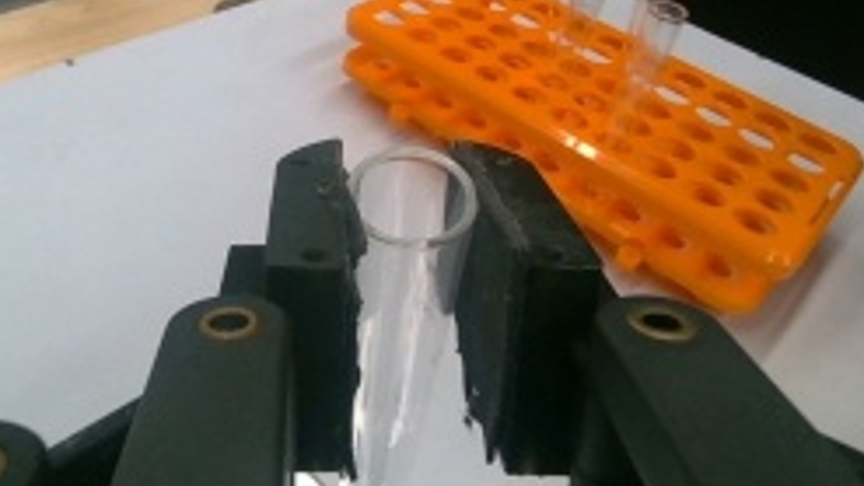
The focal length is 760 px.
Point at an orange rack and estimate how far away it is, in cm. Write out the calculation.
Pixel: (694, 176)
Opposite edges: (352, 17), (814, 242)
Apparent size = √((814 - 352)² + (242 - 17)²) = 514 px
Physical size ≈ 23.8 cm
Depth = focal length × physical size / apparent size = 760 × 23.8 / 514 = 35.2 cm
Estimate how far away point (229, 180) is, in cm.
36.8
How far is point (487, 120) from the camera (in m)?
0.39
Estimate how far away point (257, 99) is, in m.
0.42
